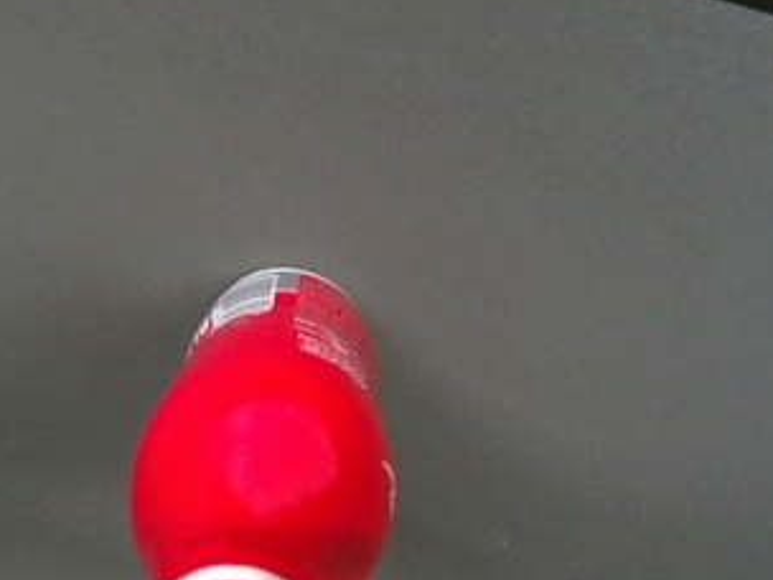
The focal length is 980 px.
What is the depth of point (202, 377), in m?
0.200
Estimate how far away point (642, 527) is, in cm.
30.8
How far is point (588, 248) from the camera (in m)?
0.288
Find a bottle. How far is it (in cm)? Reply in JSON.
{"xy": [265, 484], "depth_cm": 17.0}
